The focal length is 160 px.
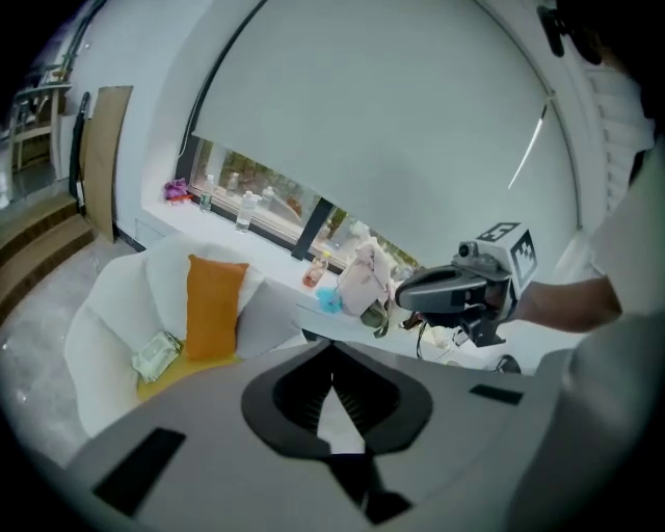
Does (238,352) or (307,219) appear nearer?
(238,352)

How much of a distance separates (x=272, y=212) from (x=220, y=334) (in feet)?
2.72

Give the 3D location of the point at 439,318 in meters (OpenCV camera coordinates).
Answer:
(0.146, 0.074, 0.187)

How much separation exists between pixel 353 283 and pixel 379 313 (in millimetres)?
217

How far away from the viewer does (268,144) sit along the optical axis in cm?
60.9

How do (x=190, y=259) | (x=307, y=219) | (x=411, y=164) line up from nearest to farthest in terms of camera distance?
1. (x=190, y=259)
2. (x=411, y=164)
3. (x=307, y=219)

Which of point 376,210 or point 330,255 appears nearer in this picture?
point 376,210

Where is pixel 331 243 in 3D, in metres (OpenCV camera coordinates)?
(-0.011, -0.152, 1.120)

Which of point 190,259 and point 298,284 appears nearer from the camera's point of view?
point 190,259

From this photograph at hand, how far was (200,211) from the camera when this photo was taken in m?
0.75

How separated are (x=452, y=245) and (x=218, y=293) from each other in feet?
3.72

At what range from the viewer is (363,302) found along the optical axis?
800 millimetres

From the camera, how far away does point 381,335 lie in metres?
0.83

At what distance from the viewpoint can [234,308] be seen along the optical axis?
1.578 ft

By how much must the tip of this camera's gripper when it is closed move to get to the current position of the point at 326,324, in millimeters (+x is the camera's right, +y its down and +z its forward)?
(-48, 306, 793)

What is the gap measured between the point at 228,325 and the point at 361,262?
2.239 ft

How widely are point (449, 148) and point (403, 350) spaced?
1320mm

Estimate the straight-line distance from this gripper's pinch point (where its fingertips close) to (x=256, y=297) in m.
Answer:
0.59

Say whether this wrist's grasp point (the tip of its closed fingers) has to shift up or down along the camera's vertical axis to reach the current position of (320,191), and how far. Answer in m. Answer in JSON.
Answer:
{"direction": "up", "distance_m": 0.401}

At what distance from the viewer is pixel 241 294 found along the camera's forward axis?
56.7cm

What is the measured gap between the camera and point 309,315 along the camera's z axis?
2.833 feet

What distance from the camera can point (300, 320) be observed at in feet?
2.93

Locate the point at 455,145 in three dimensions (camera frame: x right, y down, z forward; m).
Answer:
(0.586, -0.572, 0.531)

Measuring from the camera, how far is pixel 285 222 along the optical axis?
1.05 m

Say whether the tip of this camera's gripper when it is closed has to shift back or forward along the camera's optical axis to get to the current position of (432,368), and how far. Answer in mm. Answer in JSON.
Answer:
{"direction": "back", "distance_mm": 53}

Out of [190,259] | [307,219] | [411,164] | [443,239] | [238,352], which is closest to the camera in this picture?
[190,259]

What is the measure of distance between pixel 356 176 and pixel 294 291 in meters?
0.62
